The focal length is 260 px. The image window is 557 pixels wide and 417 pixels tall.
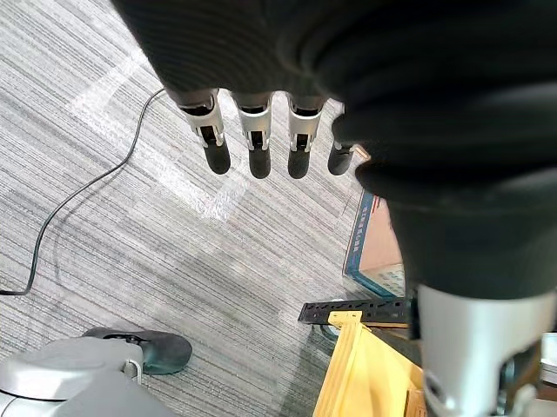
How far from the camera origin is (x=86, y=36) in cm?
60.8

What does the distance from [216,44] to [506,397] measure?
0.370 feet

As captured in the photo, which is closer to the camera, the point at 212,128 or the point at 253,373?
the point at 212,128

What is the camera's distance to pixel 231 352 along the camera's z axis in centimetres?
54.8

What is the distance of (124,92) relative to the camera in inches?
24.11

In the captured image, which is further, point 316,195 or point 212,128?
point 316,195

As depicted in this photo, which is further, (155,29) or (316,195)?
(316,195)

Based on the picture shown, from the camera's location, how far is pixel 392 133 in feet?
0.172

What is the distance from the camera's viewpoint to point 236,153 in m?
0.702

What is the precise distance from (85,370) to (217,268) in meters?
0.357

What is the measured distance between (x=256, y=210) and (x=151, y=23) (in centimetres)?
61.5

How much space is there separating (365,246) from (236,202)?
0.365 m

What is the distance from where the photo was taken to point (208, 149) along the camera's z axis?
0.154 m

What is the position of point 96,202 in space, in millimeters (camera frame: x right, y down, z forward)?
(-376, -27, 521)

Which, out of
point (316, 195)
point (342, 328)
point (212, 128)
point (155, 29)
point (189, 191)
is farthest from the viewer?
point (316, 195)

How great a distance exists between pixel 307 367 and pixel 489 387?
0.634m

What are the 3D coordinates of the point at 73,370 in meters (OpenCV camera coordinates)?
(-0.181, 0.132, 0.222)

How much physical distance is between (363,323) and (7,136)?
0.747 metres

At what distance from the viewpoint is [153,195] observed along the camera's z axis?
1.881 ft

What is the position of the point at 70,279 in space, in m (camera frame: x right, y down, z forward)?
(-0.384, 0.113, 0.468)

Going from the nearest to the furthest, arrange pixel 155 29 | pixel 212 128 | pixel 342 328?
1. pixel 155 29
2. pixel 212 128
3. pixel 342 328

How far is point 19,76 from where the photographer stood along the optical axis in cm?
52.1

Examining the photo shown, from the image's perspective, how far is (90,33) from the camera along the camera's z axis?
0.613m
